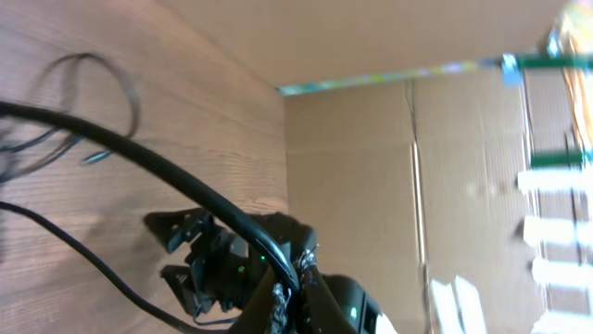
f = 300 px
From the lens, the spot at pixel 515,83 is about 0.851 m away.
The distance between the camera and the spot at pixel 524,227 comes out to 0.832 m.
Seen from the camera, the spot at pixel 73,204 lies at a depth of 0.374 m.
